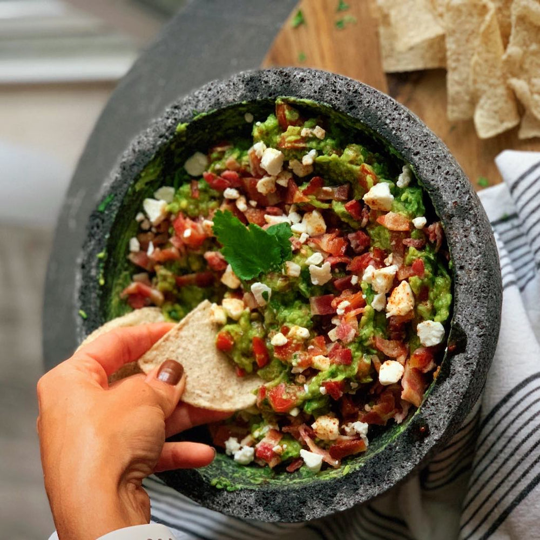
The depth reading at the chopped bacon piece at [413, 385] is 18.2 inches.
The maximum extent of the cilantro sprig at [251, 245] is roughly 1.5 inches.
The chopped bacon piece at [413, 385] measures 0.4 inches across.
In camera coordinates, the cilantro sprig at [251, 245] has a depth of 19.3 inches.
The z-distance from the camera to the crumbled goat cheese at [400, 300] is 18.0 inches.
